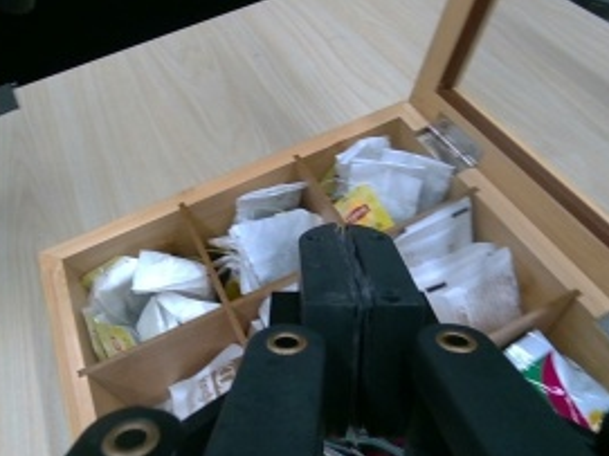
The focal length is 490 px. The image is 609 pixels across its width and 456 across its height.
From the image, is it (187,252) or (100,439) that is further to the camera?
(187,252)

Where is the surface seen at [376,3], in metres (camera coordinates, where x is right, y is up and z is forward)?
(0.074, 0.233, 0.506)

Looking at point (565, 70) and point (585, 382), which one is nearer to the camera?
point (585, 382)

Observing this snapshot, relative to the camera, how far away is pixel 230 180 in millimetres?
272

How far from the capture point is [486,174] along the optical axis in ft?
0.845

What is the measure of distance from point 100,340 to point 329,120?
251mm

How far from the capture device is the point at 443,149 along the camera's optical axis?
27.4 centimetres

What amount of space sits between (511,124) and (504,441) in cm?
37.8

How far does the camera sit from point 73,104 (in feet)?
1.482

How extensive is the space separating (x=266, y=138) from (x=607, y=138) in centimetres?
26.1

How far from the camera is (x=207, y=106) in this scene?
431 mm

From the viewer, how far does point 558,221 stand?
22.7 centimetres

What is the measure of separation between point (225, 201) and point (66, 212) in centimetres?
16.9

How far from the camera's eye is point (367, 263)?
93 mm

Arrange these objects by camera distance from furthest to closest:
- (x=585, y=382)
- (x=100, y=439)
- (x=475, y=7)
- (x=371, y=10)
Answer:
(x=371, y=10)
(x=475, y=7)
(x=585, y=382)
(x=100, y=439)

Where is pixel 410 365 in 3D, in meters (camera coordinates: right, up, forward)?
(0.017, -0.022, 0.078)

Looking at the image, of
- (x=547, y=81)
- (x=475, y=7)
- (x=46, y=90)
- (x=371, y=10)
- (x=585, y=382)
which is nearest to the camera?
(x=585, y=382)

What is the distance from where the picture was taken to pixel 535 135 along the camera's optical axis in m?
0.375

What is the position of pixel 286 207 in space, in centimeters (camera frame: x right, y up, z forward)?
(-1.0, 1.2, 28.2)

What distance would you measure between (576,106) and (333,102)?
0.194 meters

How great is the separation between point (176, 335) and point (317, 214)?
4.04 inches

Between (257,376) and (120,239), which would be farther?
(120,239)

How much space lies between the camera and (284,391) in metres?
0.060
